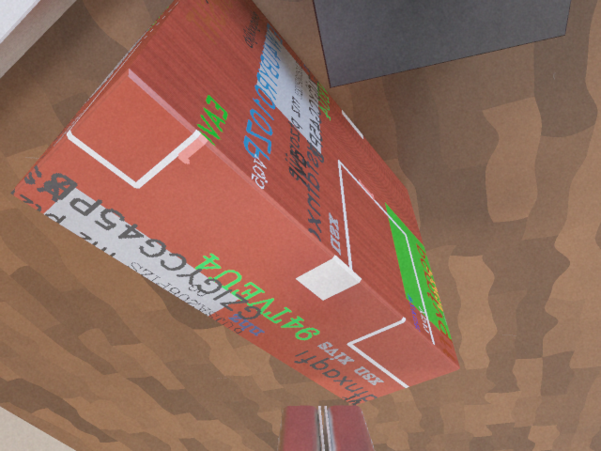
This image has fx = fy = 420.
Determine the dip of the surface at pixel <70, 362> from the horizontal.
0 deg.
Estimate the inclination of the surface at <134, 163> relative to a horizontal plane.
0 deg.
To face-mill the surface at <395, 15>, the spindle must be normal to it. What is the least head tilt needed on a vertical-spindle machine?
0 deg.
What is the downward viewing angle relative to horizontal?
48 deg.
